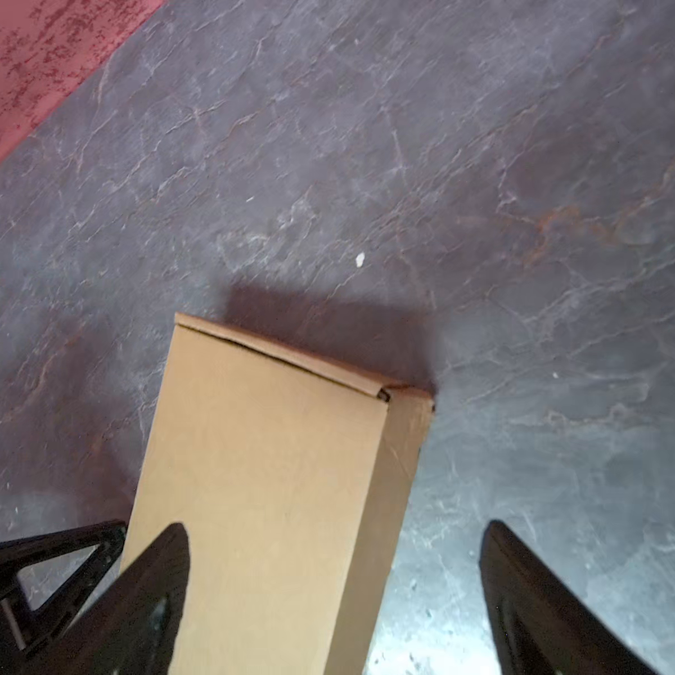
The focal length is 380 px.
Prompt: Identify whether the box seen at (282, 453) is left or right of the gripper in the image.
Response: From what I can see, left.

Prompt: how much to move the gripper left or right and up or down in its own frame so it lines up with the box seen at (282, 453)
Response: Shift 0.8 in left and 1.9 in down.

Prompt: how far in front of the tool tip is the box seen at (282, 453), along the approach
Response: Approx. 3.1 in.

